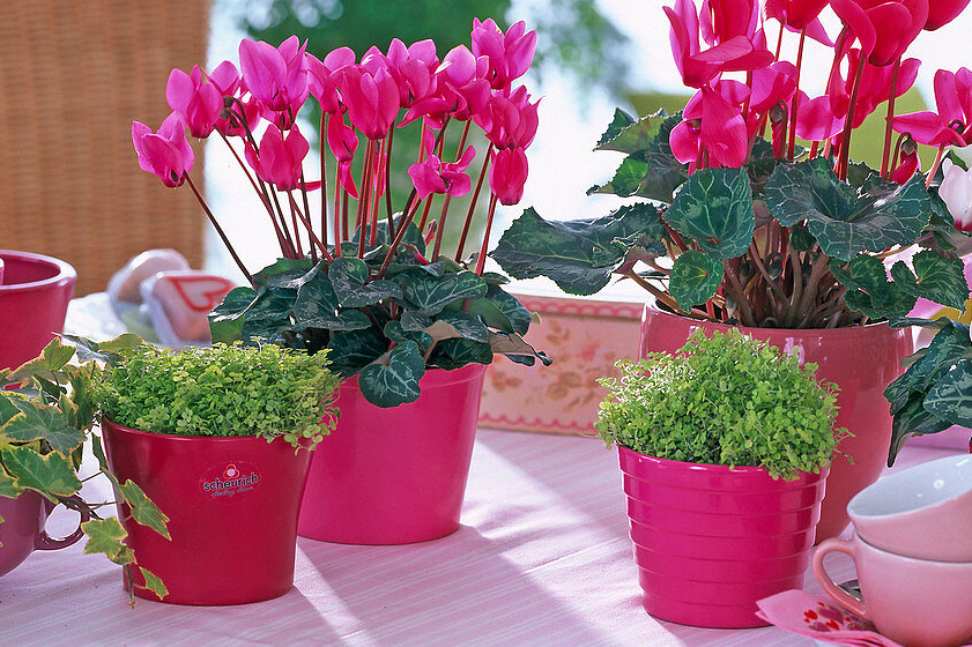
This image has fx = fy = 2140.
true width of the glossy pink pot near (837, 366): 16 cm
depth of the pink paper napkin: 105 cm
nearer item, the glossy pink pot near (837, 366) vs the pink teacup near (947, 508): The pink teacup
